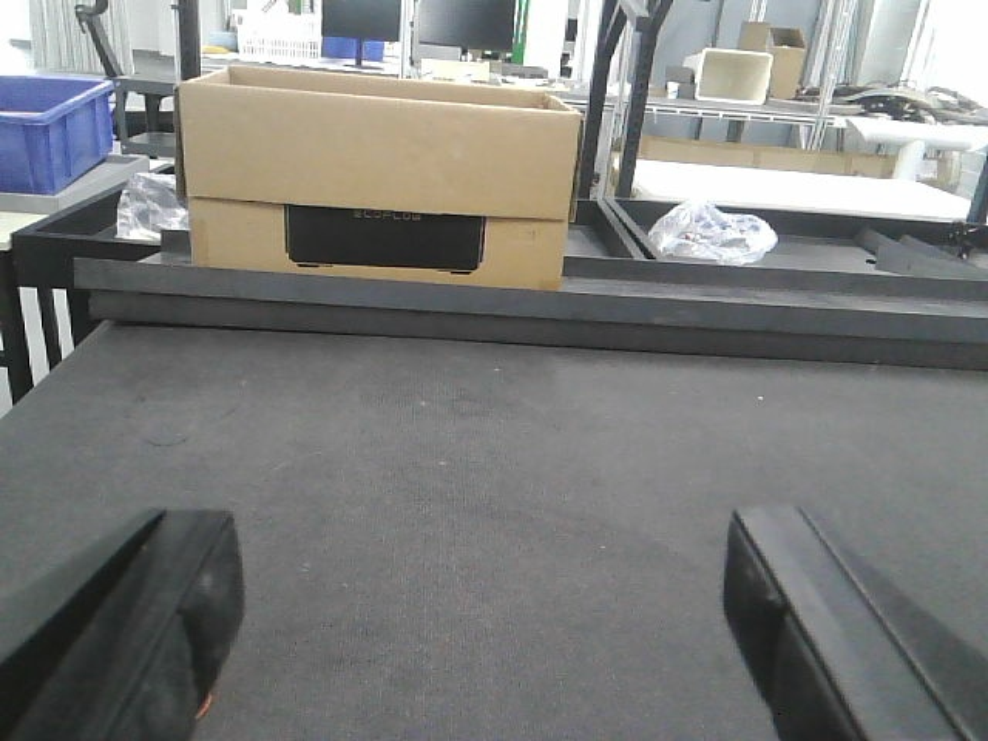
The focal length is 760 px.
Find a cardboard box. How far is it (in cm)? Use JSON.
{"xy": [314, 165], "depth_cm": 87.8}
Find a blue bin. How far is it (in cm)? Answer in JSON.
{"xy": [56, 124], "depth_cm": 144.0}
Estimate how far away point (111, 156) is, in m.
1.76
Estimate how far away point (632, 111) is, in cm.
180.6
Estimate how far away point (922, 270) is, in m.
1.73
